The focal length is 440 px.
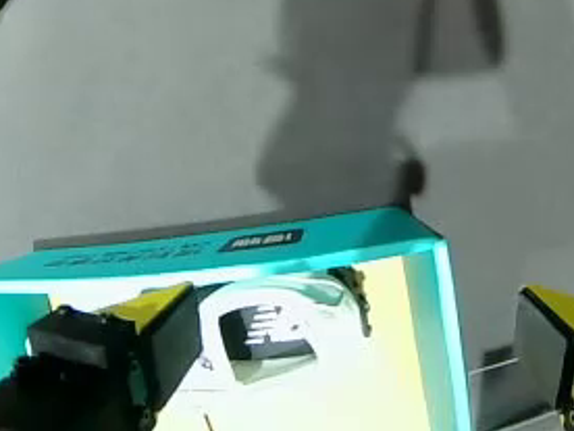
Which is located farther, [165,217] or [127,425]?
[165,217]

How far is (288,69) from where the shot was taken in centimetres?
35.9

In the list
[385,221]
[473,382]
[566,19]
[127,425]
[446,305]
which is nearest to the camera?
[127,425]

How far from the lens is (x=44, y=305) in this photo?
1.327 ft

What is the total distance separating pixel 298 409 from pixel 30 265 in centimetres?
26.7

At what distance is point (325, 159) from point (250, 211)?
78mm

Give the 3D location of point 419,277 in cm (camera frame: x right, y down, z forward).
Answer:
(9.0, 4.5, 29.6)

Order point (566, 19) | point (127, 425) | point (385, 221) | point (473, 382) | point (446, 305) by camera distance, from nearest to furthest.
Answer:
point (127, 425)
point (446, 305)
point (385, 221)
point (566, 19)
point (473, 382)

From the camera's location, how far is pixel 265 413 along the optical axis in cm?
40.0

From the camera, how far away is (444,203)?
0.361 meters

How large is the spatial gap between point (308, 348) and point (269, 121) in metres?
0.188

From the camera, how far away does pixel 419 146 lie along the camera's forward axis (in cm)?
35.7

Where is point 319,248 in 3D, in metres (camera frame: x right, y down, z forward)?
(0.018, 0.019, 0.256)

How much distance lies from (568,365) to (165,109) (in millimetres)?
365

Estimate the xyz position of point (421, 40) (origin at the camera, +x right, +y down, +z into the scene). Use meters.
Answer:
(0.113, -0.149, 0.344)

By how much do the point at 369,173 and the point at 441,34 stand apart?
0.454 feet

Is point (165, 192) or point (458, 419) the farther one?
point (165, 192)

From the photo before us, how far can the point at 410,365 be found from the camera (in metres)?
0.380

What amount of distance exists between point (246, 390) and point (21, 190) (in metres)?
0.304

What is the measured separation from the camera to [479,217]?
360mm

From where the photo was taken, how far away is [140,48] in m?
0.371

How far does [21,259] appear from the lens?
0.350m
